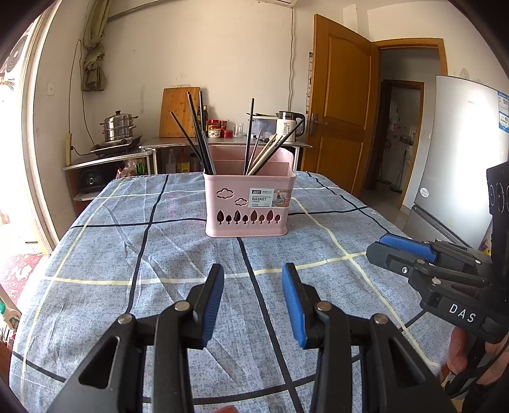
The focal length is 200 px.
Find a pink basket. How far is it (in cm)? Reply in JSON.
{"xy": [242, 205], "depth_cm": 31.4}
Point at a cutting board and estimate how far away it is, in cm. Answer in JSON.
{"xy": [175, 102], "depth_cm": 128.8}
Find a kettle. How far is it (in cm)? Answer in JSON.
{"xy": [287, 119], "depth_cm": 122.9}
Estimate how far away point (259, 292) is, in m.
0.231
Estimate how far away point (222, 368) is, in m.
0.141
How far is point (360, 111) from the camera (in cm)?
139.1
